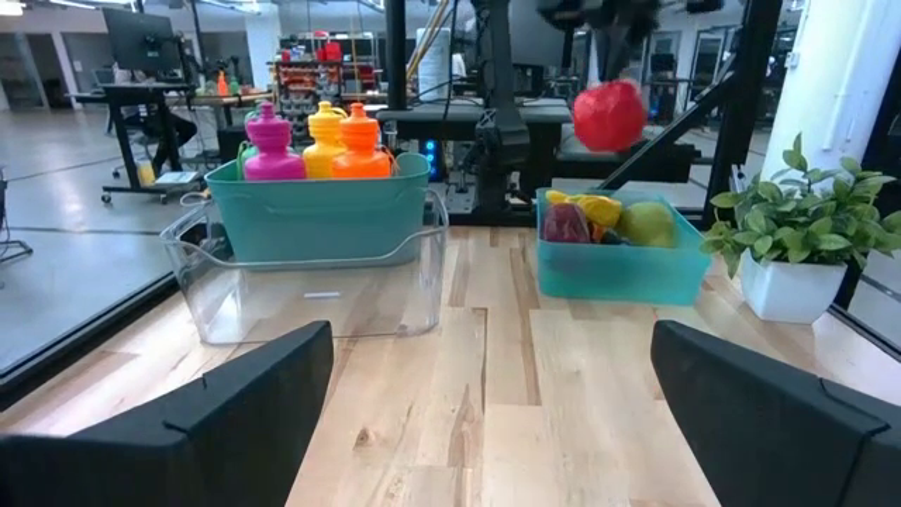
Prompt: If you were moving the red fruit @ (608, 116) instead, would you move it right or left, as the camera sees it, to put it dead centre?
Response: left

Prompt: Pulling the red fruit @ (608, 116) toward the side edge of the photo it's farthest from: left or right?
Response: left

